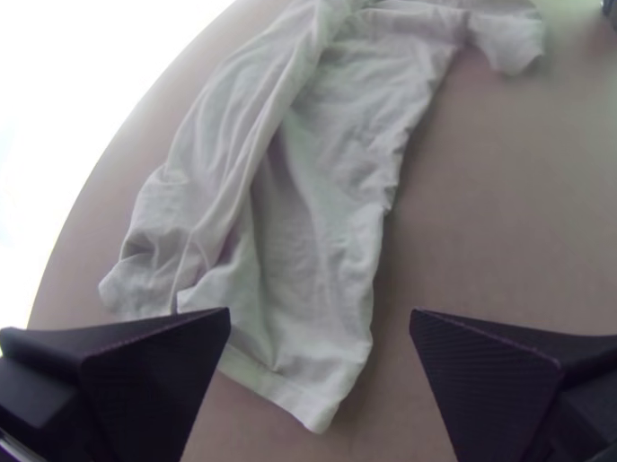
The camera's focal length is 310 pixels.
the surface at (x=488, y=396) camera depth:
6 centimeters
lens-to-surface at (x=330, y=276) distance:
21 centimeters
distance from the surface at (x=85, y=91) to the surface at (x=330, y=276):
57 centimeters
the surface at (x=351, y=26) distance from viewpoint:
32 centimeters
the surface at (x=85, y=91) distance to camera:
43 centimeters
